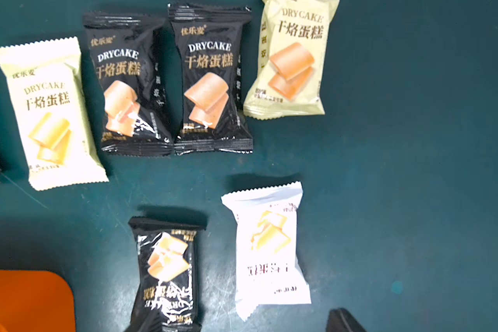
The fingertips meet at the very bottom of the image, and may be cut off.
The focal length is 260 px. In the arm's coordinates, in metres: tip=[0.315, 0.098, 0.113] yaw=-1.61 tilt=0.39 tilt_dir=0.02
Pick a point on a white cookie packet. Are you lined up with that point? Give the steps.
White cookie packet: pixel (270, 282)
Where the gripper would land: (236, 247)
Gap right in the image ≈ 0.026 m
Gap up in the image ≈ -0.024 m
Image right, in the arm's axes = (cos(yaw), sin(yaw)) = (cos(-1.61), sin(-1.61)) = (-0.039, -0.999)
Image up, in the arm's axes = (-sin(yaw), cos(yaw)) = (0.999, -0.039)
Move = gap right · image right + gap up · image up = 0.026 · (-0.039, -0.999) + (-0.024) · (0.999, -0.039) = (-0.025, -0.025) m
Target = tip + move = (0.315, 0.098) + (-0.025, -0.025) = (0.290, 0.073) m
Distance to move = √((-0.025)² + (-0.025)²) = 0.035 m
Lined up (within 0.02 m)? 0.035 ≥ 0.02, so no
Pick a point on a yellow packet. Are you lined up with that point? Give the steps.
Yellow packet: pixel (39, 66)
Where the gripper would land: (236, 247)
Gap right in the image ≈ -0.135 m
Gap up in the image ≈ 0.117 m
Image right, in the arm's axes = (cos(yaw), sin(yaw)) = (cos(-1.61), sin(-1.61)) = (-0.039, -0.999)
Image up, in the arm's axes = (-sin(yaw), cos(yaw)) = (0.999, -0.039)
Move = gap right · image right + gap up · image up = -0.135 · (-0.039, -0.999) + 0.117 · (0.999, -0.039) = (0.122, 0.130) m
Target = tip + move = (0.315, 0.098) + (0.122, 0.130) = (0.437, 0.228) m
Distance to move = √(0.122² + 0.130²) = 0.178 m
Lined up (within 0.02 m)? 0.178 ≥ 0.02, so no
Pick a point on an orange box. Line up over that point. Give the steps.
Orange box: pixel (16, 308)
Where the gripper would land: (236, 247)
Gap right in the image ≈ -0.139 m
Gap up in the image ≈ -0.029 m
Image right, in the arm's axes = (cos(yaw), sin(yaw)) = (cos(-1.61), sin(-1.61)) = (-0.039, -0.999)
Image up, in the arm's axes = (-sin(yaw), cos(yaw)) = (0.999, -0.039)
Move = gap right · image right + gap up · image up = -0.139 · (-0.039, -0.999) + (-0.029) · (0.999, -0.039) = (-0.024, 0.140) m
Target = tip + move = (0.315, 0.098) + (-0.024, 0.140) = (0.291, 0.238) m
Distance to move = √((-0.024)² + 0.140²) = 0.142 m
Already lined up (within 0.02 m)? 0.142 ≥ 0.02, so no
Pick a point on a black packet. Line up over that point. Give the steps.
Black packet: pixel (208, 29)
Where the gripper would land: (236, 247)
Gap right in the image ≈ -0.019 m
Gap up in the image ≈ 0.137 m
Image right, in the arm's axes = (cos(yaw), sin(yaw)) = (cos(-1.61), sin(-1.61)) = (-0.039, -0.999)
Image up, in the arm's axes = (-sin(yaw), cos(yaw)) = (0.999, -0.039)
Move = gap right · image right + gap up · image up = -0.019 · (-0.039, -0.999) + 0.137 · (0.999, -0.039) = (0.138, 0.014) m
Target = tip + move = (0.315, 0.098) + (0.138, 0.014) = (0.453, 0.112) m
Distance to move = √(0.138² + 0.014²) = 0.139 m
Already lined up (within 0.02 m)? 0.139 ≥ 0.02, so no
